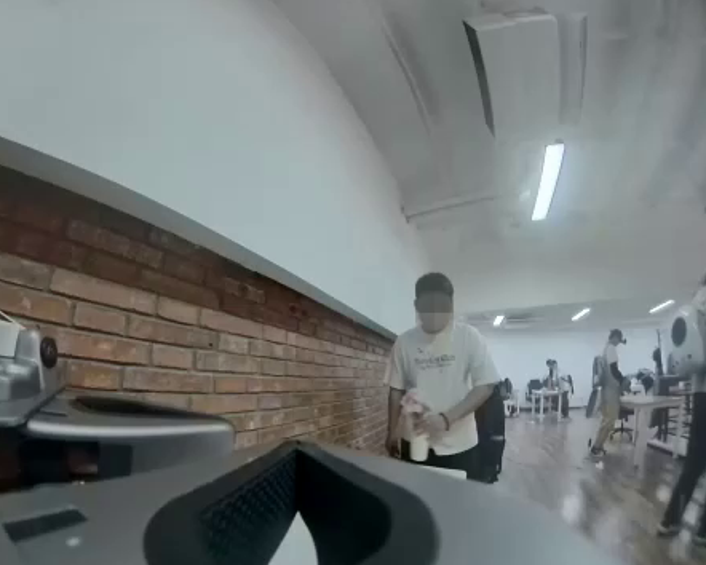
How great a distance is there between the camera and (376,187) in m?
1.781

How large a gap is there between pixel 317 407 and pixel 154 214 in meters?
0.897

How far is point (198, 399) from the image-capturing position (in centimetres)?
47.5

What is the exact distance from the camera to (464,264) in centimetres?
352.9

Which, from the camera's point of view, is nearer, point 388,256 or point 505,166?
point 388,256

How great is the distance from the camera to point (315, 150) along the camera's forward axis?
1023 mm

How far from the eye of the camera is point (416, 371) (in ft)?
3.648

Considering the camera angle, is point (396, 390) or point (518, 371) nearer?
point (396, 390)

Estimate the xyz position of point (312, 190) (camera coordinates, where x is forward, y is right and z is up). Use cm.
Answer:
(92.7, -14.9, 36.2)

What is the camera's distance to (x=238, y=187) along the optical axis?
1.905 feet

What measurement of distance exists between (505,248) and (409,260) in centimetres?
191.9

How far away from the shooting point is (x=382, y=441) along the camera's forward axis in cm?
152.8

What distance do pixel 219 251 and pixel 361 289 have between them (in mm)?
736

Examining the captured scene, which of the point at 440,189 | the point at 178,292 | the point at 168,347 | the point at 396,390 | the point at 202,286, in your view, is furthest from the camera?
the point at 440,189

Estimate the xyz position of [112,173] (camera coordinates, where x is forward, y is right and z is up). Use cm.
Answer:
(29.6, -41.2, 22.5)

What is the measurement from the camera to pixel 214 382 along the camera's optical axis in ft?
1.741

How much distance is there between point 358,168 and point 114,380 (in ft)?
5.222

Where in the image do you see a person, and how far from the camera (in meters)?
(440,383), 1.049 meters
